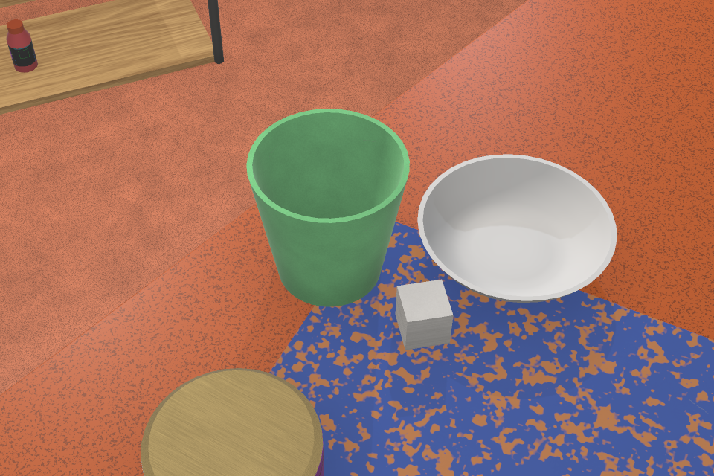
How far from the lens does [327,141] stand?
59.1cm

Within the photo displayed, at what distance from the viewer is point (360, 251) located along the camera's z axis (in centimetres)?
55.4

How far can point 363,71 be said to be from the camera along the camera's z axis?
2.138m

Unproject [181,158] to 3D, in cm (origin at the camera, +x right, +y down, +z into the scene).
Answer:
(-32.3, -14.6, 196.5)

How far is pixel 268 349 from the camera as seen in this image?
1.893 ft

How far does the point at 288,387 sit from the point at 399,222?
0.521 feet

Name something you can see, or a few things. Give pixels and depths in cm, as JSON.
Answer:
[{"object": "cube", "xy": [423, 314], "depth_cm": 56.0}]

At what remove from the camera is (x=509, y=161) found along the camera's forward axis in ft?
2.095

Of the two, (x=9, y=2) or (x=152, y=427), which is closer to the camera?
(x=152, y=427)

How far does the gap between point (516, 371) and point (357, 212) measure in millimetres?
130

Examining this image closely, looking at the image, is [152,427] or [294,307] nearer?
[152,427]

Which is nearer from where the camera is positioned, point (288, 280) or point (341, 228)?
point (341, 228)

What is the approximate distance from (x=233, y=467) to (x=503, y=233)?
0.226m

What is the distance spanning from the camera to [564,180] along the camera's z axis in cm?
63.2

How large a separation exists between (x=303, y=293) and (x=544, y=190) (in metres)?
0.161

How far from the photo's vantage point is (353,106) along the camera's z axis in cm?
206.6

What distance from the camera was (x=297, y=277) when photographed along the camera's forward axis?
1.892ft

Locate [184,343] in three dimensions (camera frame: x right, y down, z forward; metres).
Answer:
(-0.094, 0.057, 0.579)
